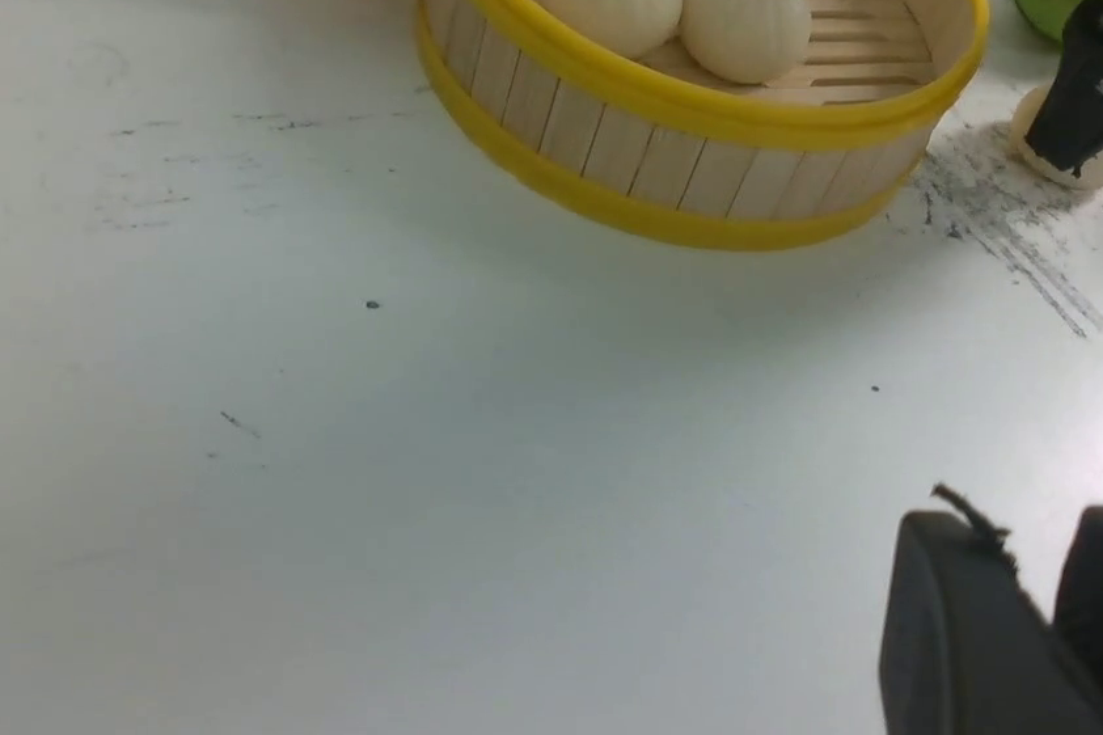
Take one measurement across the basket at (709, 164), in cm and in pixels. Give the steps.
True size ≈ 21.6 cm
Opposite edges: (417, 32), (984, 32)
Apparent size = 984 − 417 = 567 px
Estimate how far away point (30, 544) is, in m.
0.309
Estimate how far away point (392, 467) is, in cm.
35.0
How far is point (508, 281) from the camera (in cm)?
41.1
